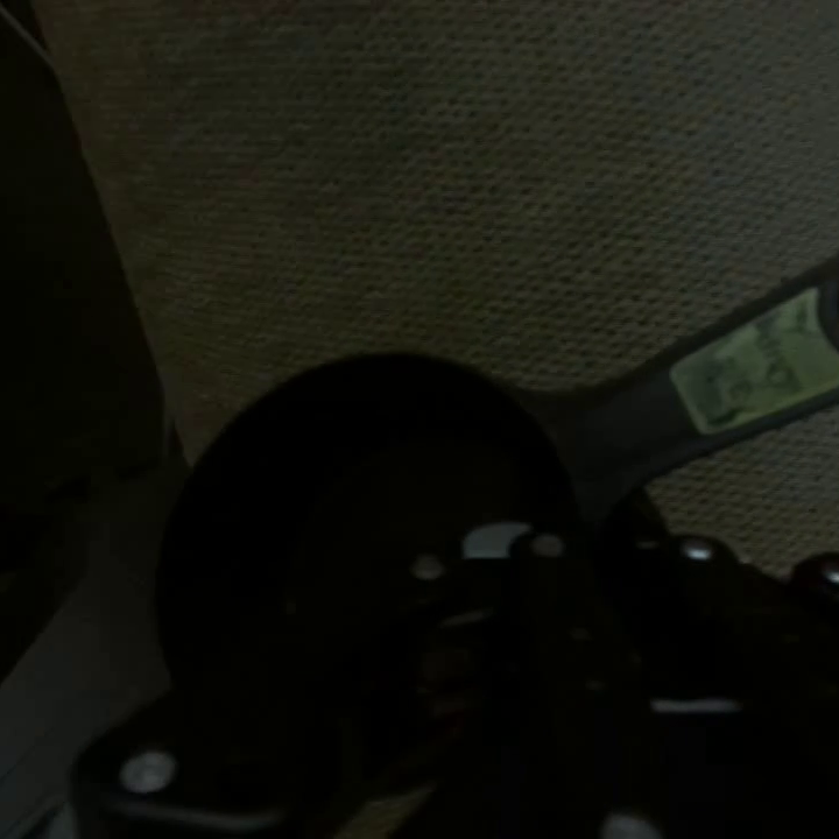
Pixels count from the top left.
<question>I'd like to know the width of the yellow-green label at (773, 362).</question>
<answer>about 0.016 meters</answer>
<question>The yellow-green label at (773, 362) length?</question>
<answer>about 0.025 meters</answer>
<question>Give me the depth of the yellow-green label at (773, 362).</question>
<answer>about 0.142 meters</answer>
